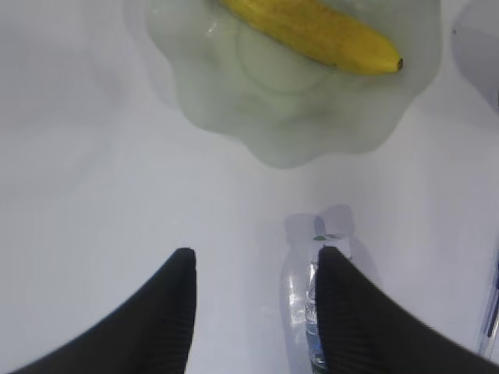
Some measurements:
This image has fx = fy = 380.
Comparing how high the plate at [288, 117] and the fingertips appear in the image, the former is higher.
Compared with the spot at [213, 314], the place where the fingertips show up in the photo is higher.
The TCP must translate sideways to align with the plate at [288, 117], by 0.030m to the right.
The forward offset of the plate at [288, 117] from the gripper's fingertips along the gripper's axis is 0.233m.
